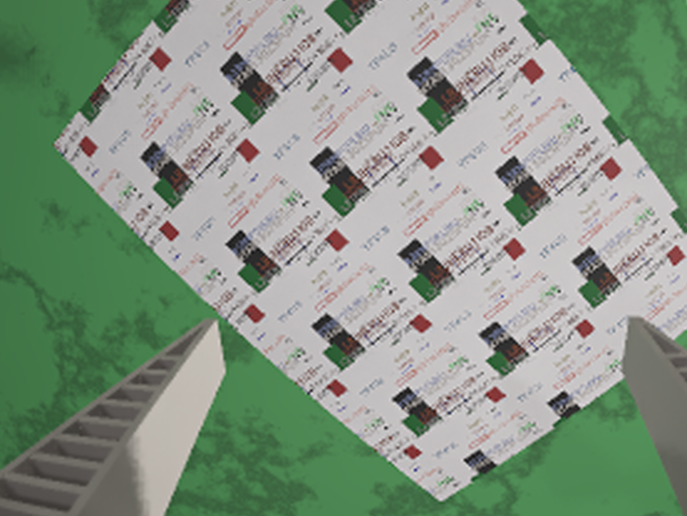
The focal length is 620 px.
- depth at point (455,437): 334 mm
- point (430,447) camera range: 338 mm
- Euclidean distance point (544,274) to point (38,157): 265 mm
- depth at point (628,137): 260 mm
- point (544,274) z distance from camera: 290 mm
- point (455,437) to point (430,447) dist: 16 mm
